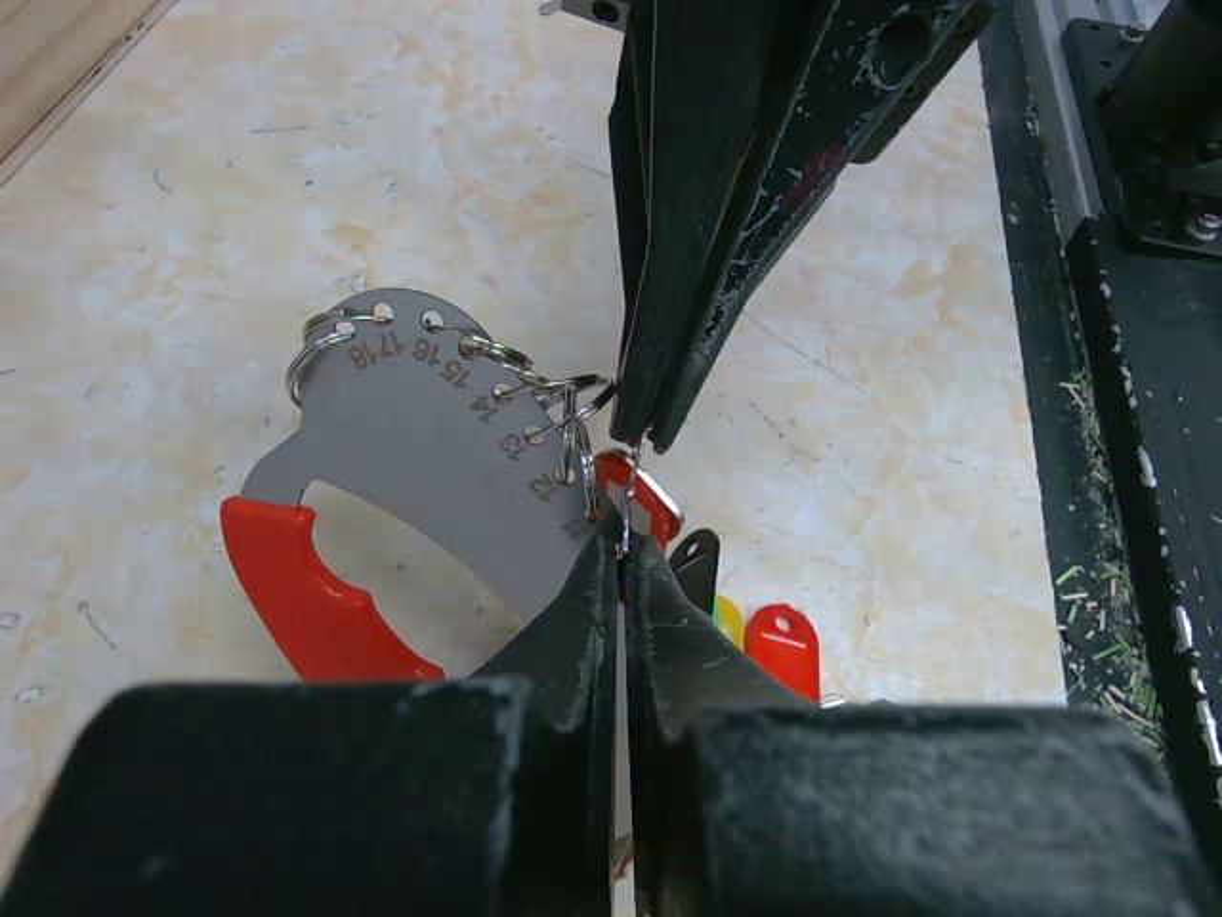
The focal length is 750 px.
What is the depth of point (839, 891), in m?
0.029
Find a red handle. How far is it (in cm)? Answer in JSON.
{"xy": [783, 640], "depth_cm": 22.2}
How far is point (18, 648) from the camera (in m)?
0.202
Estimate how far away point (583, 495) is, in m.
0.147
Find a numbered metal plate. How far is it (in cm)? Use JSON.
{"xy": [405, 428], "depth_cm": 14.5}
